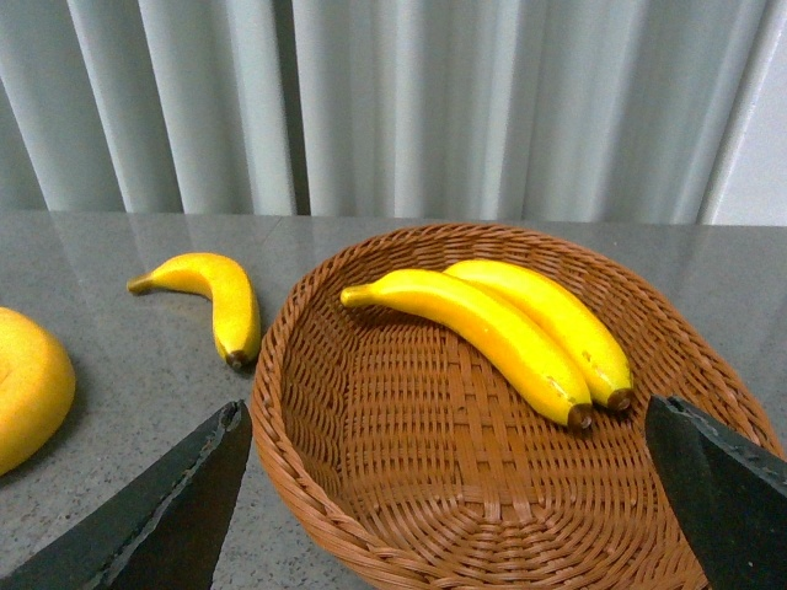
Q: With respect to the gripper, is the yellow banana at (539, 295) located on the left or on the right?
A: Right.
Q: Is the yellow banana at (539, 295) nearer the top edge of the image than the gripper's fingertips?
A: Yes.
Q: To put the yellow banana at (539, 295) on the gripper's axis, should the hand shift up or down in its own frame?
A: Down.
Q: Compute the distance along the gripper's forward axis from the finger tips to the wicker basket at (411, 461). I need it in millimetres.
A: Roughly 116 millimetres.
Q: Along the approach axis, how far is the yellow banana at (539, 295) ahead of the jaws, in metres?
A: Roughly 0.240 metres.
